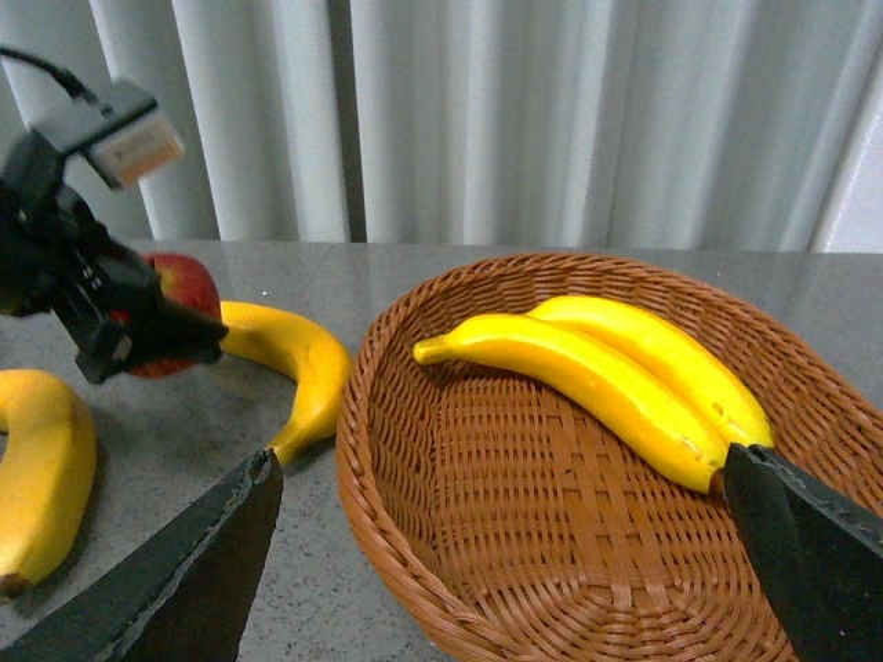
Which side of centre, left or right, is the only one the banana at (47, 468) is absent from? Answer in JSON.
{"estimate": "right"}
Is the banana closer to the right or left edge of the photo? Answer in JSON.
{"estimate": "left"}
